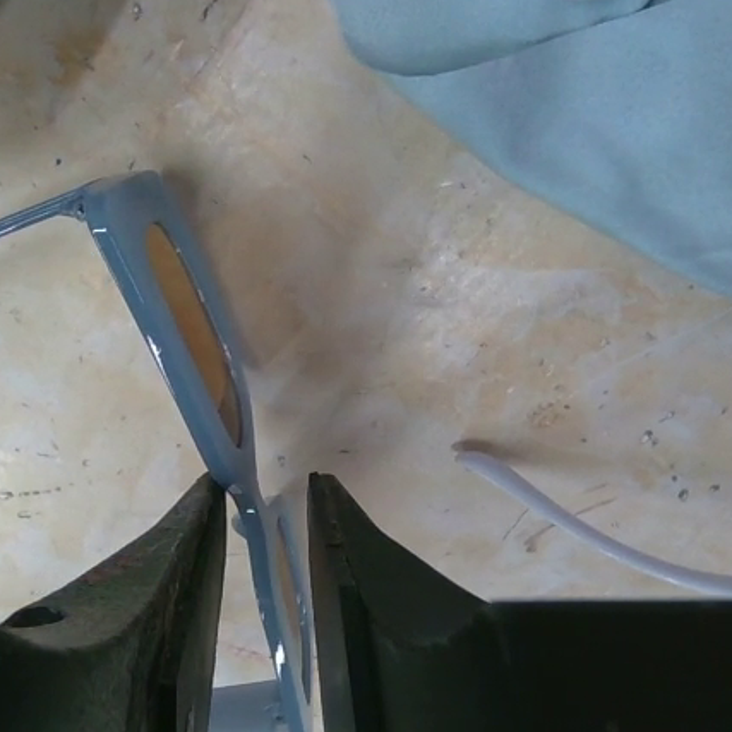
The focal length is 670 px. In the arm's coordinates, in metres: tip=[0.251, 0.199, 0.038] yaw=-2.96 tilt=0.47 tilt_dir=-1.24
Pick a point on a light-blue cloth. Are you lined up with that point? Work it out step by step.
Light-blue cloth: at (660, 107)
Going straight down, the gripper lands at: (269, 485)
Gap right in the picture ≈ 0.074 m
Gap up in the picture ≈ 0.079 m
Picture right, in the arm's axes = (cos(yaw), sin(yaw)) = (cos(-2.96), sin(-2.96)) = (-0.984, -0.181)
Picture up, in the arm's axes = (-sin(yaw), cos(yaw)) = (0.181, -0.984)
Move = gap right × picture right + gap up × picture up = 0.074 × (-0.984, -0.181) + 0.079 × (0.181, -0.984) = (-0.059, -0.091) m
Target = tip + move = (0.251, 0.199) + (-0.059, -0.091) = (0.192, 0.108) m
Distance to move = √((-0.059)² + (-0.091)²) = 0.108 m
Lined up (within 0.02 m)? 0.108 ≥ 0.02, so no
